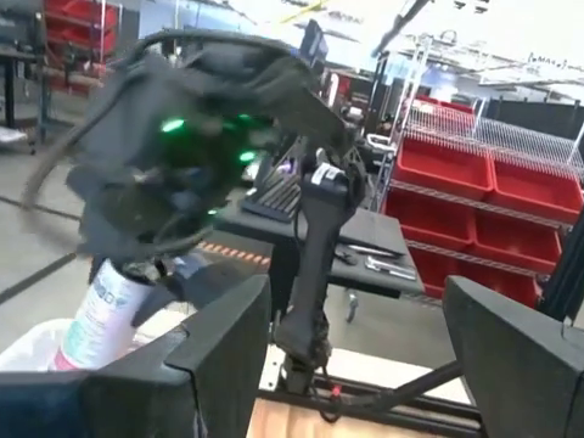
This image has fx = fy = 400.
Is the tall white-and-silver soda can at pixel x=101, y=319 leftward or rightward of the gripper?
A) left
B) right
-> A) left
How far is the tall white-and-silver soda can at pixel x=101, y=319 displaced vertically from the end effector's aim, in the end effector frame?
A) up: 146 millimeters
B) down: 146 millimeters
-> B) down: 146 millimeters
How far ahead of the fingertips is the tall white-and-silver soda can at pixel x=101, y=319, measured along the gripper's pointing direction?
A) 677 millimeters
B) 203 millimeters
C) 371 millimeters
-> B) 203 millimeters
